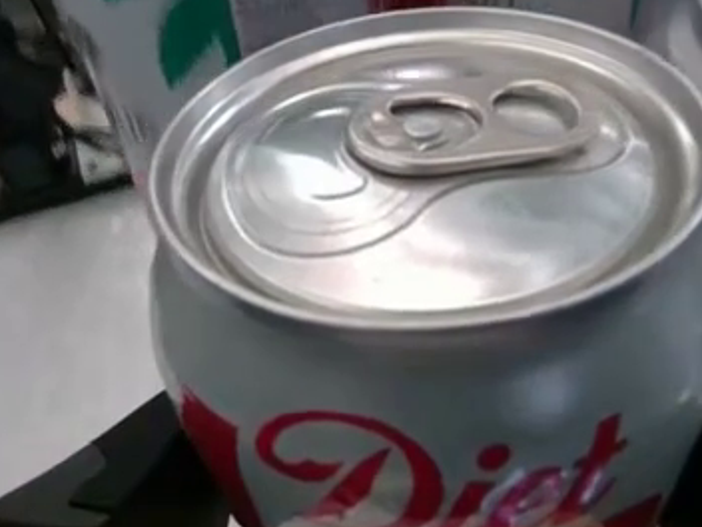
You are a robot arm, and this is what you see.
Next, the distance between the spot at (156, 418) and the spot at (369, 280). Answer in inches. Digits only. 1.5
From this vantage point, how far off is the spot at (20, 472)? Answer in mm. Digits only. 375
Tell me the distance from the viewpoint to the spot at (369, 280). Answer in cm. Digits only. 6.2
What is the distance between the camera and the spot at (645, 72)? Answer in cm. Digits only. 7.7
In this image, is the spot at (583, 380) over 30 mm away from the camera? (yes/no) Yes
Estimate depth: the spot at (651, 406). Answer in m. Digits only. 0.065
